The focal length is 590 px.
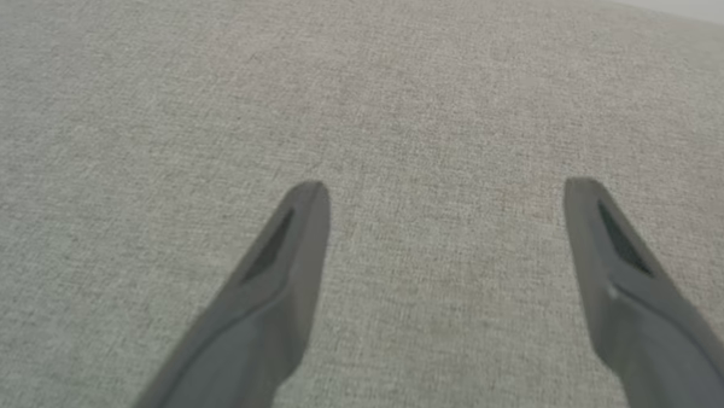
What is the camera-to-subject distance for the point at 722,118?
27.3 centimetres

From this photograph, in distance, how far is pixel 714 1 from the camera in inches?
21.92

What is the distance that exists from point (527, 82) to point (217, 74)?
152 millimetres

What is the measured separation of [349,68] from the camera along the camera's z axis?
292mm

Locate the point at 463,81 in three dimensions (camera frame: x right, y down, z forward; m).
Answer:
(0.051, -0.061, 0.287)

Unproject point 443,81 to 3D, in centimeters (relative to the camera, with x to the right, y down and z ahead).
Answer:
(4.0, -6.0, 28.6)

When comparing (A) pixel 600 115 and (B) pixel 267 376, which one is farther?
(A) pixel 600 115

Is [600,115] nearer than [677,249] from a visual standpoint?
No

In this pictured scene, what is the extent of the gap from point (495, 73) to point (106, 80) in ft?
0.608

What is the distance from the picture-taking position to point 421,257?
212mm

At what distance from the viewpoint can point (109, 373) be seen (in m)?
0.188

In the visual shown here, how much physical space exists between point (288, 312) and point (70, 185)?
7.23 inches

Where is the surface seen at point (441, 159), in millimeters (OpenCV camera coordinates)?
(33, -18, 246)

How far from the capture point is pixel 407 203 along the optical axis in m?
0.229

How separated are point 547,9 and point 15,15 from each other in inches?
12.30

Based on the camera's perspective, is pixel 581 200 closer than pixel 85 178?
Yes

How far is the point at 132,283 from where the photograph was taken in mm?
208

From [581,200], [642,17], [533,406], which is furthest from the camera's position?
[642,17]

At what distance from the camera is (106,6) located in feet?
1.125

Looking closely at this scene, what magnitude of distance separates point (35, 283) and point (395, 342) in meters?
0.117

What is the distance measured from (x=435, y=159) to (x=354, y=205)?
4.2 centimetres

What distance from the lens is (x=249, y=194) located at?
0.233 metres

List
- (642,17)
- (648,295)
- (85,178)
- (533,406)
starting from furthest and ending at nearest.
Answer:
(642,17), (85,178), (533,406), (648,295)
